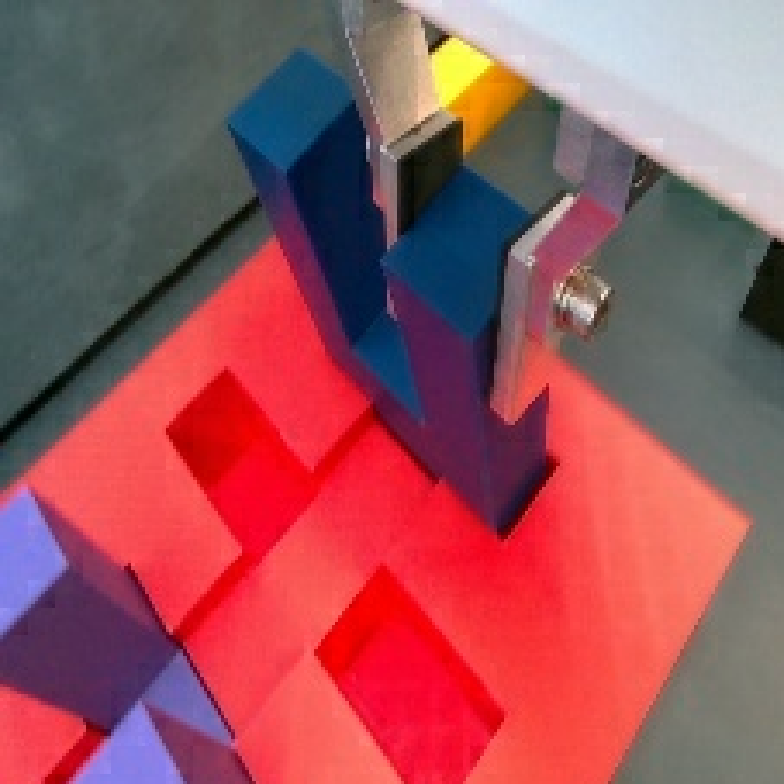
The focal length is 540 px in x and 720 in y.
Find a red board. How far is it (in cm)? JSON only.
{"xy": [416, 692], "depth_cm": 22.3}
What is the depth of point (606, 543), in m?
0.195
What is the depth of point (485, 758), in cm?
17.1
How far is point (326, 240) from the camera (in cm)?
17.5
